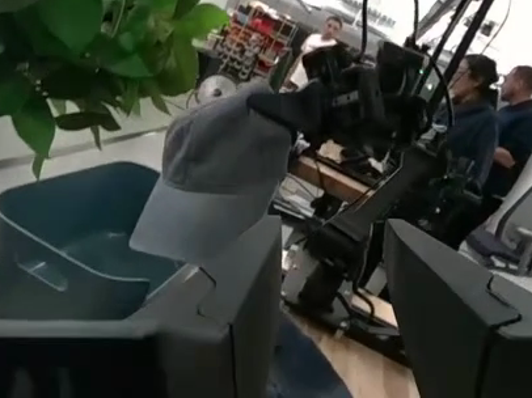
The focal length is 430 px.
- Suppose the lens is sharp at the distance of the hat at x=228, y=147. Is the potted plant at x=45, y=18 blurry from being behind the focus or in front of the focus?
= in front of the focus
- Suppose the hat at x=228, y=147 was accidentally set down in the potted plant at x=45, y=18's spot. To return it, should it go left or right in this view?
= right
- Suppose the potted plant at x=45, y=18 and the hat at x=228, y=147 were aligned directly in front of the lens, one behind the other. Which would hide the other, the potted plant at x=45, y=18 or the hat at x=228, y=147?
= the potted plant
- In a list sorted by decreasing x-coordinate, would an object exactly at the image centre come after or before the potted plant at x=45, y=18?
= before
